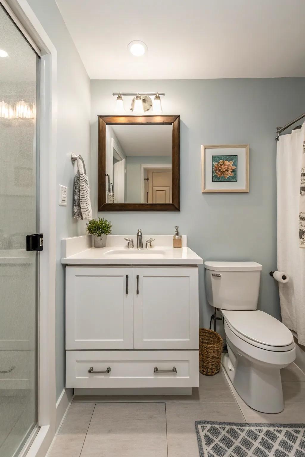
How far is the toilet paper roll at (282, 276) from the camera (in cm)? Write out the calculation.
Opposite edges: (273, 277), (289, 277)
Actual span ≈ 12.1 cm
Span in the image = 289 - 273 = 16 px
Focal length ≈ 250 px
Distance = focal length × actual span / span in the image = 250 × 12.1 / 16 = 189.1 cm
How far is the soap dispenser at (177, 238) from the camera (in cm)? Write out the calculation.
Opposite edges: (177, 226), (177, 248)
Actual span ≈ 17.7 cm
Span in the image = 248 - 226 = 22 px
Distance = focal length × actual span / span in the image = 250 × 17.7 / 22 = 201.1 cm
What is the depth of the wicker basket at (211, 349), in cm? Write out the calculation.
Opposite edges: (210, 329), (210, 376)
Actual span ≈ 32.8 cm
Span in the image = 376 - 329 = 47 px
Distance = focal length × actual span / span in the image = 250 × 32.8 / 47 = 174.5 cm
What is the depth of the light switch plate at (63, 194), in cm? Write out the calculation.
Opposite edges: (63, 185), (62, 206)
Actual span ≈ 11.9 cm
Span in the image = √((63 - 62)² + (206 - 185)²) = 21 px
Distance = focal length × actual span / span in the image = 250 × 11.9 / 21 = 141.7 cm
